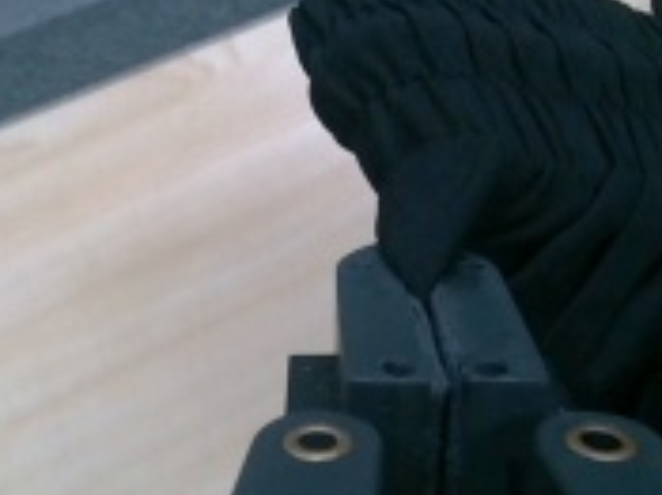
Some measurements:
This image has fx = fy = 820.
Q1. Compare the depth of the point at (463, 47) and the point at (24, 13). Which is farther?
A1. The point at (24, 13)

Q2. Which of the point at (580, 323) and the point at (58, 243) is at the front, depth-wise?
A2. The point at (580, 323)

Q3. The point at (361, 190) is it farther from camera than the point at (497, 307)? (Y/N)
A3. Y

Q4. How far does the camera sit from the point at (486, 77)?
A4. 15.9 cm

